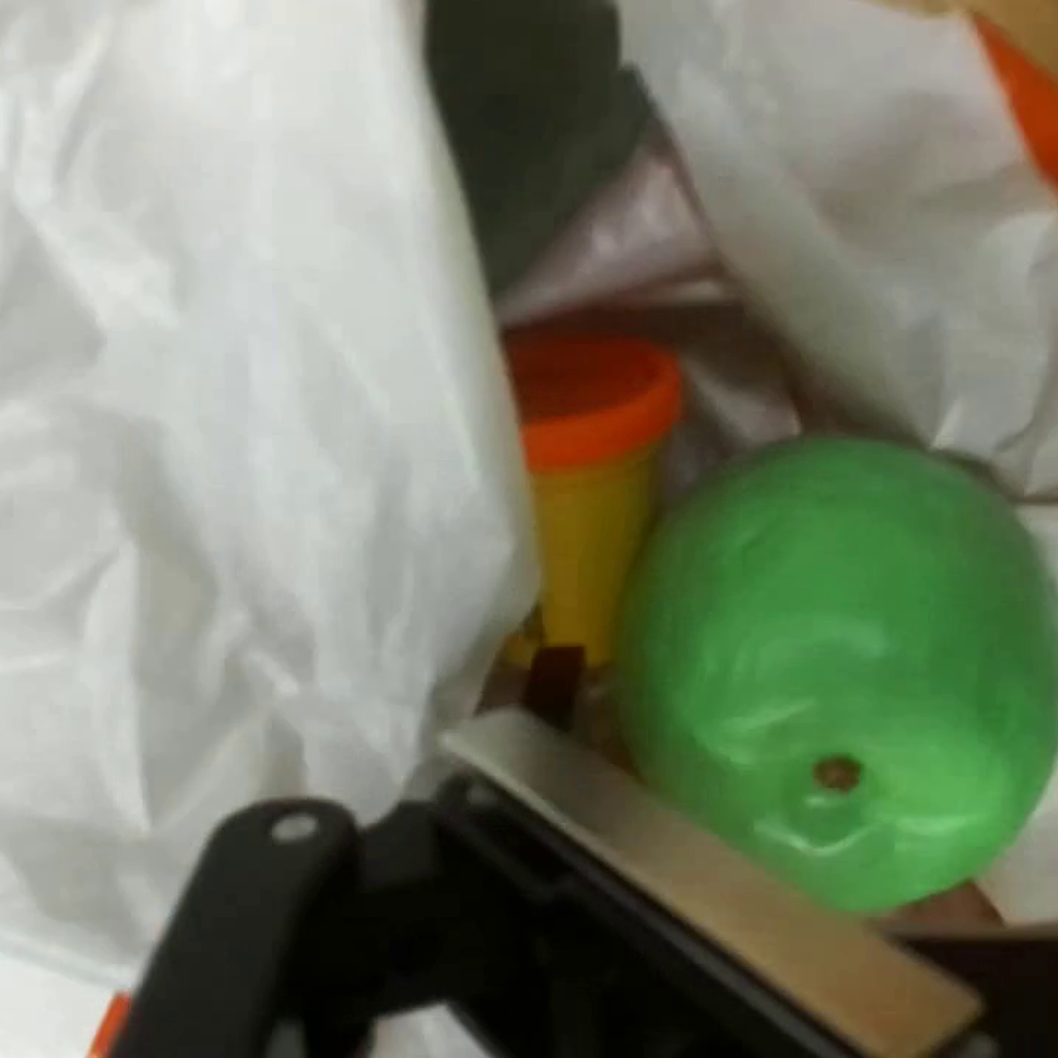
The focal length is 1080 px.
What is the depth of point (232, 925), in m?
0.090
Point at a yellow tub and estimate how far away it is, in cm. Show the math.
Position in the image: (589, 542)
Opposite edges: (591, 335), (619, 607)
Span in pixels = √((619 − 591)² + (607 − 335)²) = 273 px
True span ≈ 5.2 cm
Distance = focal length × true span ÷ span in pixels = 1080 × 5.2 ÷ 273 = 20.6 cm
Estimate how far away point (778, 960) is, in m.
0.081
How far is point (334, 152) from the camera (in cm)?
11.4
